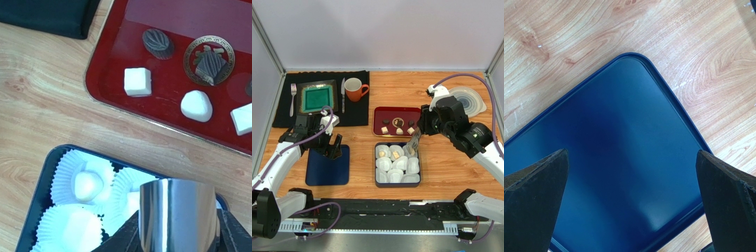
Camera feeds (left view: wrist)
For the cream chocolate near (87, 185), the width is 3 centimetres.
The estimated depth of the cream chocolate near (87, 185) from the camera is 39 centimetres.
